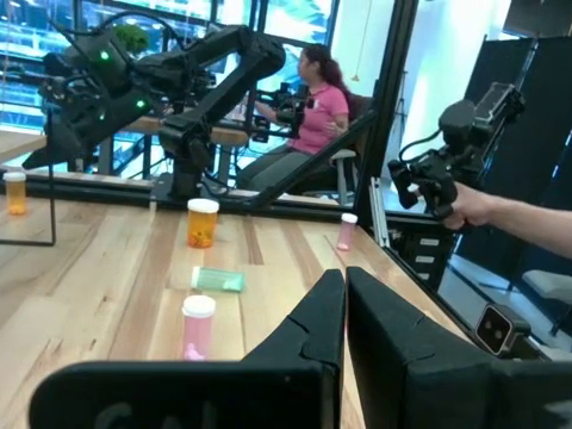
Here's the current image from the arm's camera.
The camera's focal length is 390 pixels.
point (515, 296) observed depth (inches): 105.3
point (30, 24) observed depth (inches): 143.7
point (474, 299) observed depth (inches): 98.6
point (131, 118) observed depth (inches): 24.0
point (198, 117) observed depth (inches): 27.5
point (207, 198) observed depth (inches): 30.1
